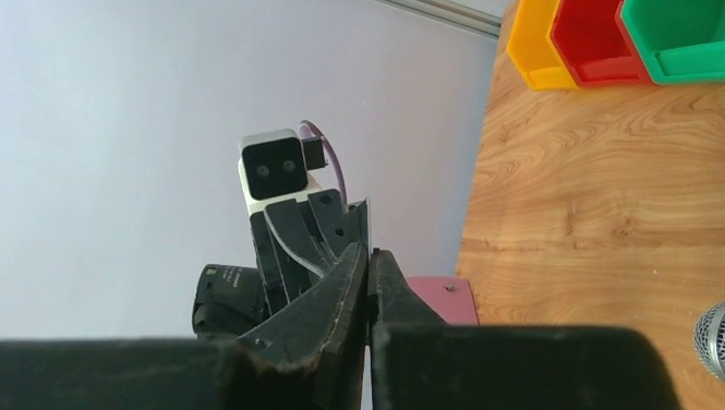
farther one between the surface at x=239, y=292 and the surface at x=426, y=71 ... the surface at x=426, y=71
the surface at x=442, y=369 depth estimate ... 3.2 centimeters
distance camera to the surface at x=178, y=40 ... 82.4 centimeters
